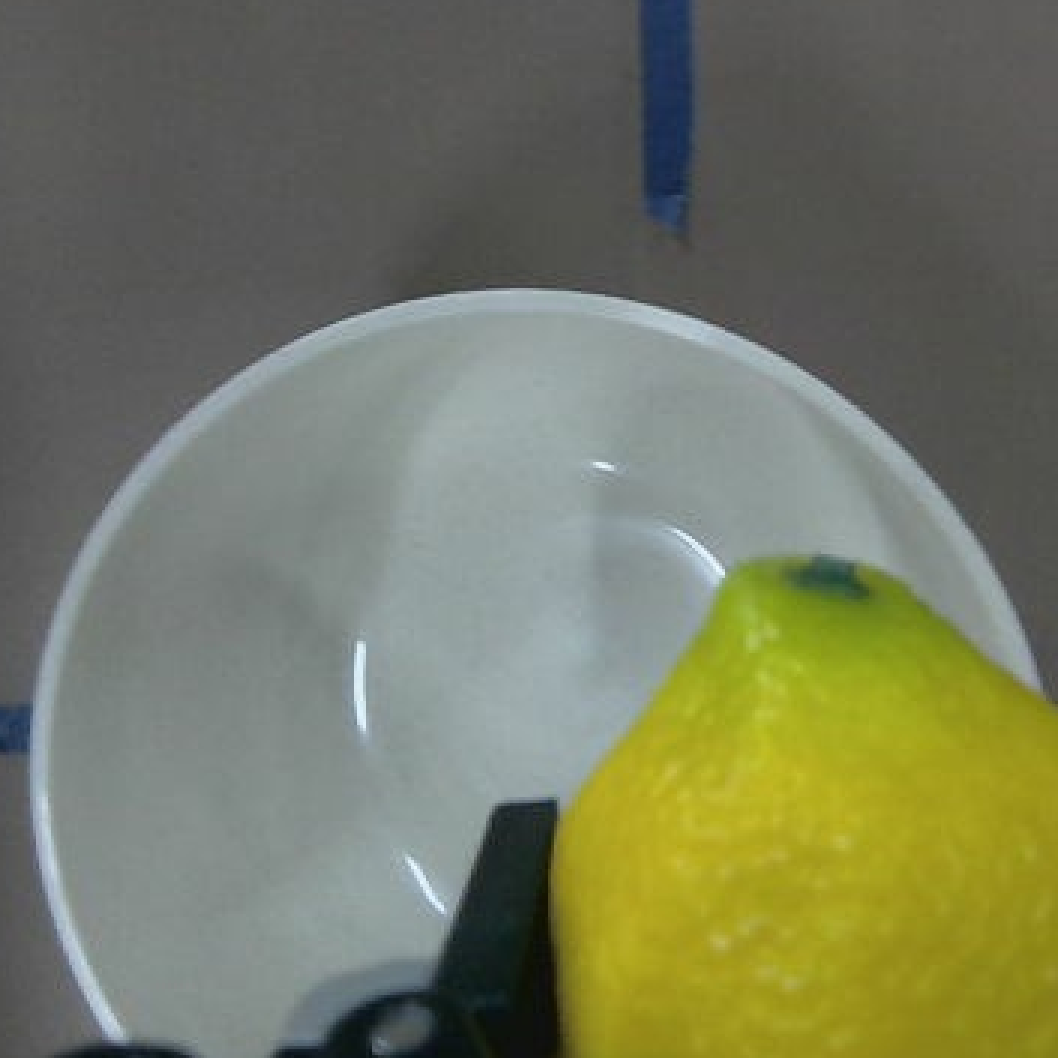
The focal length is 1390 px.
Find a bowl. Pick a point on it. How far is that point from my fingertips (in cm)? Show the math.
Where the fingertips would meet: at (833, 867), depth: about 16.0 cm
Bowl: at (409, 567), depth: about 26.7 cm
Forward = object depth - fingertip depth = 26.7 - 16.0 = 10.7 cm
Right of the fingertips: about -7.3 cm
Down from the fingertips: about -1.9 cm
Straight-line distance = sqrt(forward^2 + right^2 + down^2) = sqrt(10.7^2 + (-7.3)^2 + (-1.9)^2) = 13.1 cm
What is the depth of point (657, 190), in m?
0.27
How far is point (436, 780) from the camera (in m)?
0.27
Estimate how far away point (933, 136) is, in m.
0.26
